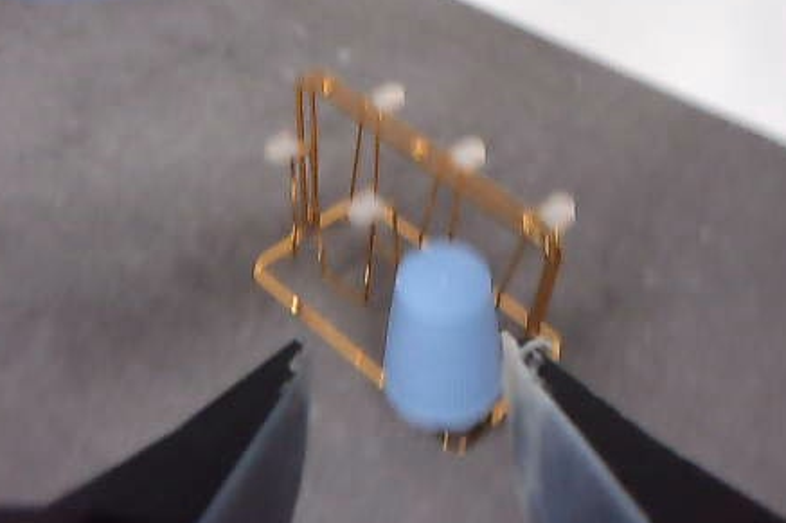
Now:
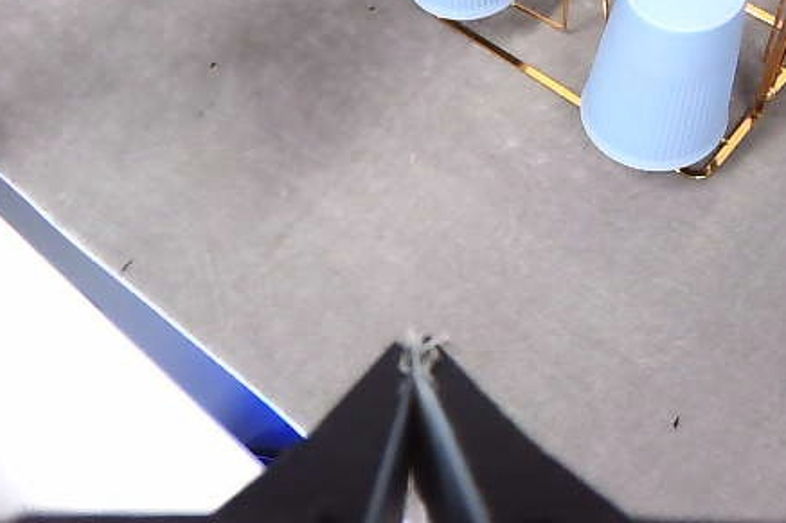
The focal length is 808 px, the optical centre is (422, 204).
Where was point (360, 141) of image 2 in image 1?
[168, 402]
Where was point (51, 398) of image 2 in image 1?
out of view
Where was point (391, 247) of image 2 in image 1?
hidden
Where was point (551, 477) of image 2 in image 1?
on the gripper
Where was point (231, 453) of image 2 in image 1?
out of view
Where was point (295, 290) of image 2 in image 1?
out of view
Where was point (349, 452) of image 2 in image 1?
on the gripper
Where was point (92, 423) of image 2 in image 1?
out of view
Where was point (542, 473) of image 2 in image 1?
on the gripper
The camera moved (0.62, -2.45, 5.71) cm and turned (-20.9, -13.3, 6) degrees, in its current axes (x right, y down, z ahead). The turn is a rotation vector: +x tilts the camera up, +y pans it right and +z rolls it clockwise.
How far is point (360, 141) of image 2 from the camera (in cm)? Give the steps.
Same point in image 1: (168, 402)
Lens distortion: small
Without the rotation = (168, 402) rotated by (20.9, 13.3, -6) degrees = (374, 114)
Parallax in y = 114 - 141 = -27 px
Pixels from centre = 114 - 204 = -90 px
Depth = (focal length · move down - pixels from centre · move ahead) / parallax = (808 · (-2.45) - (-90) · 5.71) / (-27) = (-1979.6 - (-513.9)) / (-27) = -1465.7 / (-27) = 54.3 cm
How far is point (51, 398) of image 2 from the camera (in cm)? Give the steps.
Same point in image 1: out of view, so can't triangulate
Depth ≈ 49.1 cm
